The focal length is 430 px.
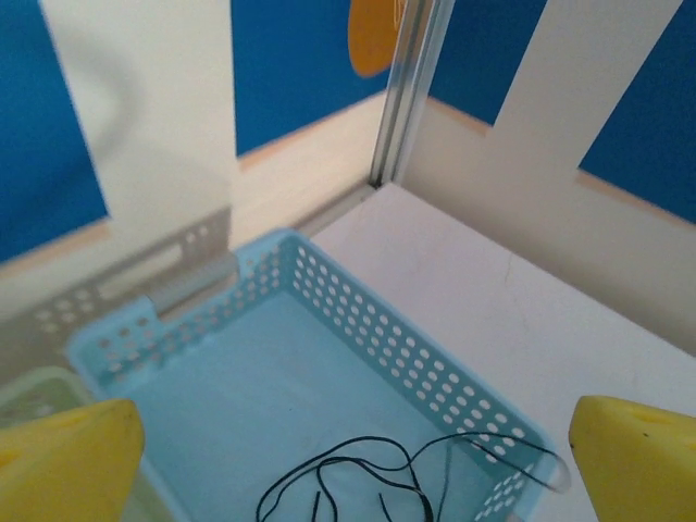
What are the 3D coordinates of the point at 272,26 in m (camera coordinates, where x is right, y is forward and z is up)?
(-0.063, 0.348, 0.192)

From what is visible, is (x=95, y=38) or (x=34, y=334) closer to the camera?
(x=95, y=38)

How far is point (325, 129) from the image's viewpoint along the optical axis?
493 mm

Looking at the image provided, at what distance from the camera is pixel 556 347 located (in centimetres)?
46.5

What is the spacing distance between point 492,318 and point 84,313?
0.403m

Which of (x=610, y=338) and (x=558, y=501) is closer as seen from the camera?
(x=558, y=501)

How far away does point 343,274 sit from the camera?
37.8 centimetres

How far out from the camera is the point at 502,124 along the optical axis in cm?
52.2

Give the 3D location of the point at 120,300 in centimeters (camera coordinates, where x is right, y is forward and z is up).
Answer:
(-20.5, 38.1, -3.6)

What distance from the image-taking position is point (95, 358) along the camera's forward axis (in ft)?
1.006

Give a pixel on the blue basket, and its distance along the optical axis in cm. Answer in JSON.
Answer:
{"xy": [381, 337], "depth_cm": 37.9}

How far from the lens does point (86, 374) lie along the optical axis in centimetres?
28.1

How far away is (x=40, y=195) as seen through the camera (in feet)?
0.899

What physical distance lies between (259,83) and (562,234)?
409mm

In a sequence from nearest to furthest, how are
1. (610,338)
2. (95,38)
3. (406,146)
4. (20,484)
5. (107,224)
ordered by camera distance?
(20,484), (95,38), (107,224), (610,338), (406,146)

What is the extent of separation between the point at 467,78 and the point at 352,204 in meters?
0.217

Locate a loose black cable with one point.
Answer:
[370,438]

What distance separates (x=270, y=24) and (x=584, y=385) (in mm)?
453

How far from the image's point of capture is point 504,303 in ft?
1.636
